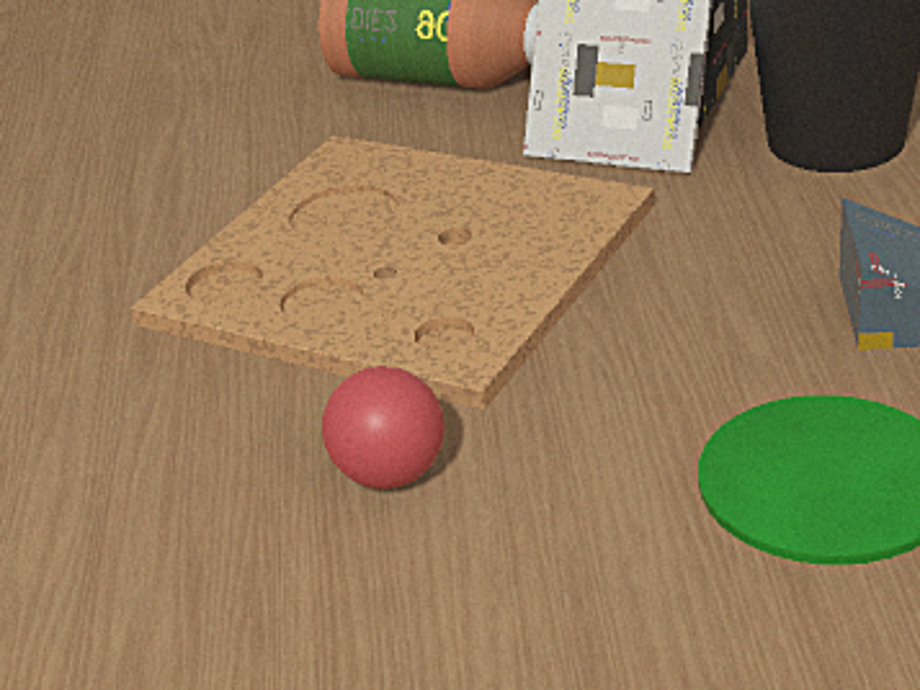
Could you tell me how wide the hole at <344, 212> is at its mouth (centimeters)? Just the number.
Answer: 5
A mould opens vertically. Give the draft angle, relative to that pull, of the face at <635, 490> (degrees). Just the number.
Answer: 90
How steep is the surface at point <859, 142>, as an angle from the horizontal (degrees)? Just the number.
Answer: 83
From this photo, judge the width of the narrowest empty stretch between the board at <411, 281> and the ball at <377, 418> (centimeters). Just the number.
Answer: 3
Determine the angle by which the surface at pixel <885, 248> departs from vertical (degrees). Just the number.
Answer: 63
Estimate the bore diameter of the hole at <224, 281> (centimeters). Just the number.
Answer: 3
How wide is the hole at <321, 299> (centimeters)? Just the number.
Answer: 3
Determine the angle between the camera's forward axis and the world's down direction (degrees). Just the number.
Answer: 56
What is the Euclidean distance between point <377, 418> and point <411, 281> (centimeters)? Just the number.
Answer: 13
